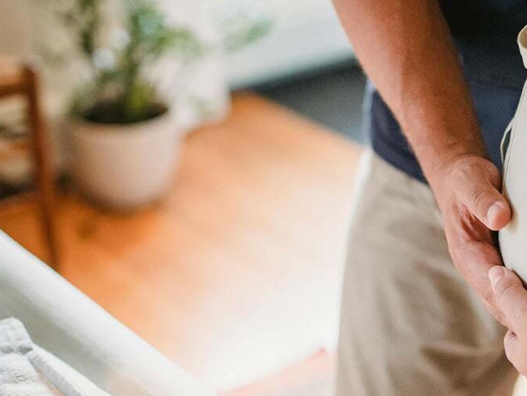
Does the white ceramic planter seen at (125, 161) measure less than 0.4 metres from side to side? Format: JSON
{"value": true}
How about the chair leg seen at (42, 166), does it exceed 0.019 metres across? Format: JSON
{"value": true}
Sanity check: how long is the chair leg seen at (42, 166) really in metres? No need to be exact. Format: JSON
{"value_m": 0.4}
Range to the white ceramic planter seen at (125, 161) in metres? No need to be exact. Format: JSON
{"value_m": 3.4}
